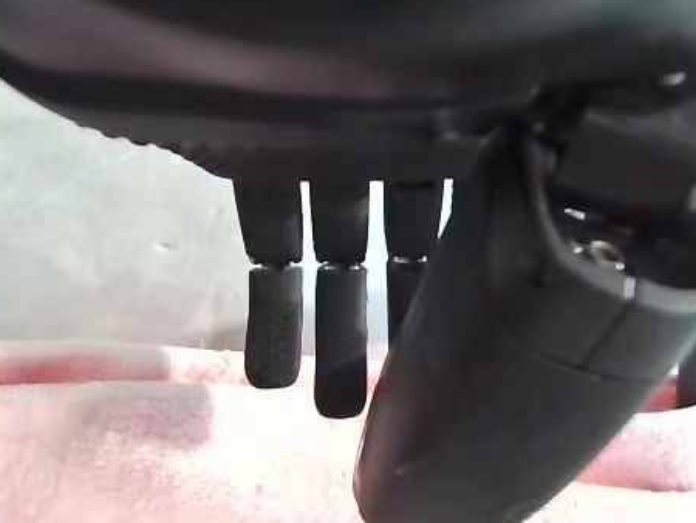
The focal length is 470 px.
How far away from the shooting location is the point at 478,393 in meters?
0.054

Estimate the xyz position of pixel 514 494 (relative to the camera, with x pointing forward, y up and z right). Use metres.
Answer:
(0.061, -0.033, 0.023)

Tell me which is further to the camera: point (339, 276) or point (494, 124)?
point (339, 276)

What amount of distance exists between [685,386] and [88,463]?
0.807ft

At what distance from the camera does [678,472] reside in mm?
188

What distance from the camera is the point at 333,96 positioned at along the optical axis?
0.167ft

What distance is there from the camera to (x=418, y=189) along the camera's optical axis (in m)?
0.129

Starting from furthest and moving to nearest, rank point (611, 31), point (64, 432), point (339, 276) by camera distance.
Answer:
point (64, 432), point (339, 276), point (611, 31)

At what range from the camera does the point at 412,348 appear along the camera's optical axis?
6.3cm

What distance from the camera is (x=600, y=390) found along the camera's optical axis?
1.95 inches

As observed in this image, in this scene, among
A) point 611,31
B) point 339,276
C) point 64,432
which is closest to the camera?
point 611,31

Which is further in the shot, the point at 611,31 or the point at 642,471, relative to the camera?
the point at 642,471

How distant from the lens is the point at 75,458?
0.581ft

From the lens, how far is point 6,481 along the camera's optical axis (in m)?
0.182

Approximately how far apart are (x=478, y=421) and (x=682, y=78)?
4.4 centimetres

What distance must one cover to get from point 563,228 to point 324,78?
1.18 inches

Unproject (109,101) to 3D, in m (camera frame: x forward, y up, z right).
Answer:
(0.061, 0.019, -0.029)

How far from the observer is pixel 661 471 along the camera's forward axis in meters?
0.187

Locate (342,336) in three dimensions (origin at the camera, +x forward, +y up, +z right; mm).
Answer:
(140, -23, -1)

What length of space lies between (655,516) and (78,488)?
233 millimetres

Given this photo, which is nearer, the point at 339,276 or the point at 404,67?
the point at 404,67

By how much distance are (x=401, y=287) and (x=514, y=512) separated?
3.08 inches
